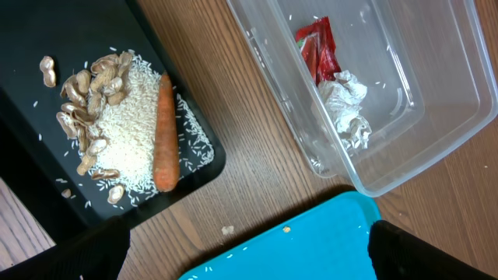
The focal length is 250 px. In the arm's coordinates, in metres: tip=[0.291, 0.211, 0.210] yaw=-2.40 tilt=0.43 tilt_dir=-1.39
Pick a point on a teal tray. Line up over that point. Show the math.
Teal tray: at (317, 252)
Going straight down, the gripper lands at: (207, 152)
Gap right in the picture: about 0.151 m
Gap up in the picture: about -0.146 m
Picture right, in the arm's axes = (cos(yaw), sin(yaw)) = (cos(-2.40), sin(-2.40)) = (-0.737, -0.675)
Picture up, in the arm's axes = (-sin(yaw), cos(yaw)) = (0.675, -0.737)
Move = gap right * picture right + gap up * picture up = 0.151 * (-0.737, -0.675) + (-0.146) * (0.675, -0.737) = (-0.210, 0.006) m
Target = tip + move = (0.291, 0.211) + (-0.210, 0.006) = (0.081, 0.217) m
Length of the move = sqrt((-0.210)^2 + 0.006^2) = 0.210 m
Lined up before moving (within 0.02 m)? 0.210 >= 0.02, so no
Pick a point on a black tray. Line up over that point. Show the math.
Black tray: at (68, 30)
Going straight down, the gripper lands at: (207, 152)
Gap right in the picture: about -0.139 m
Gap up in the picture: about 0.129 m
Picture right, in the arm's axes = (cos(yaw), sin(yaw)) = (cos(-2.40), sin(-2.40)) = (-0.737, -0.675)
Picture up, in the arm's axes = (-sin(yaw), cos(yaw)) = (0.675, -0.737)
Move = gap right * picture right + gap up * picture up = -0.139 * (-0.737, -0.675) + 0.129 * (0.675, -0.737) = (0.190, -0.001) m
Target = tip + move = (0.291, 0.211) + (0.190, -0.001) = (0.481, 0.210) m
Length of the move = sqrt(0.190^2 + (-0.001)^2) = 0.190 m
Lined up before moving (within 0.02 m)? 0.190 >= 0.02, so no
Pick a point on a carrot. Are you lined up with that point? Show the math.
Carrot: at (166, 166)
Going straight down, the gripper lands at: (207, 152)
Gap right in the picture: about -0.043 m
Gap up in the picture: about -0.009 m
Picture right, in the arm's axes = (cos(yaw), sin(yaw)) = (cos(-2.40), sin(-2.40)) = (-0.737, -0.675)
Picture up, in the arm's axes = (-sin(yaw), cos(yaw)) = (0.675, -0.737)
Move = gap right * picture right + gap up * picture up = -0.043 * (-0.737, -0.675) + (-0.009) * (0.675, -0.737) = (0.026, 0.036) m
Target = tip + move = (0.291, 0.211) + (0.026, 0.036) = (0.317, 0.247) m
Length of the move = sqrt(0.026^2 + 0.036^2) = 0.044 m
Lined up (within 0.02 m)? 0.044 >= 0.02, so no
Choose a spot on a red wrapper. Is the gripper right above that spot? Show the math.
Red wrapper: at (313, 35)
Going straight down, the gripper lands at: (207, 152)
Gap right in the picture: about 0.120 m
Gap up in the picture: about 0.137 m
Picture right, in the arm's axes = (cos(yaw), sin(yaw)) = (cos(-2.40), sin(-2.40)) = (-0.737, -0.675)
Picture up, in the arm's axes = (-sin(yaw), cos(yaw)) = (0.675, -0.737)
Move = gap right * picture right + gap up * picture up = 0.120 * (-0.737, -0.675) + 0.137 * (0.675, -0.737) = (0.004, -0.182) m
Target = tip + move = (0.291, 0.211) + (0.004, -0.182) = (0.295, 0.029) m
Length of the move = sqrt(0.004^2 + (-0.182)^2) = 0.182 m
Lined up (within 0.02 m)? 0.182 >= 0.02, so no
